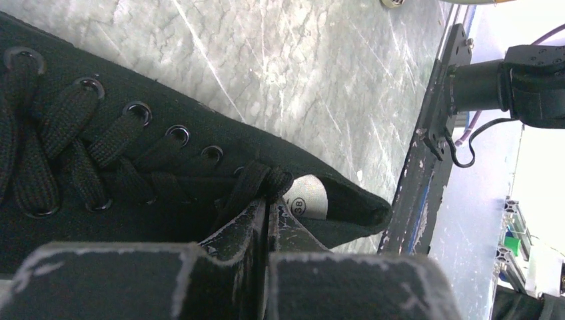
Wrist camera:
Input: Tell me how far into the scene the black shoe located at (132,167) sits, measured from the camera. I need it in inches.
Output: 4 inches.
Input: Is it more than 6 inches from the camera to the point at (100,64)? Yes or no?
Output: No.
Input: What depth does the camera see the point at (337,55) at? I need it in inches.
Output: 10 inches.
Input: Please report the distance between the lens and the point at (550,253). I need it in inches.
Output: 34 inches.
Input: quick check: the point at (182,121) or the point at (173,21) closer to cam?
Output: The point at (182,121).
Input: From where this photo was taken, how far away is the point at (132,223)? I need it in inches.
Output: 5 inches.
